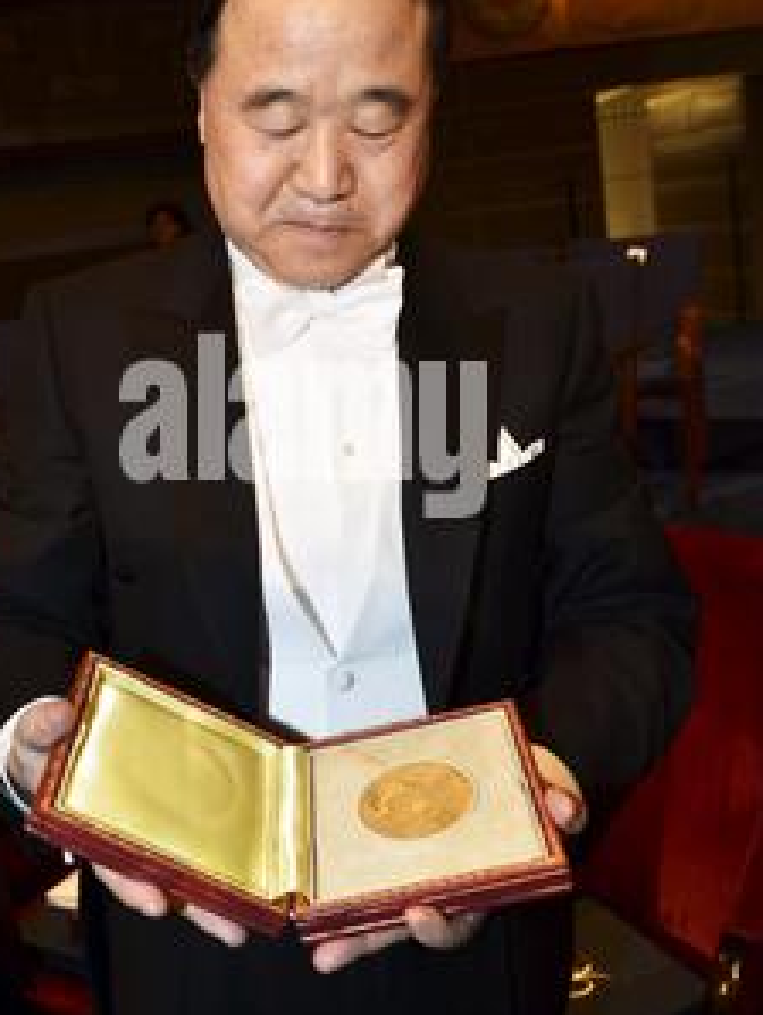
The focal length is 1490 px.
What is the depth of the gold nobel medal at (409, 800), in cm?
113.2
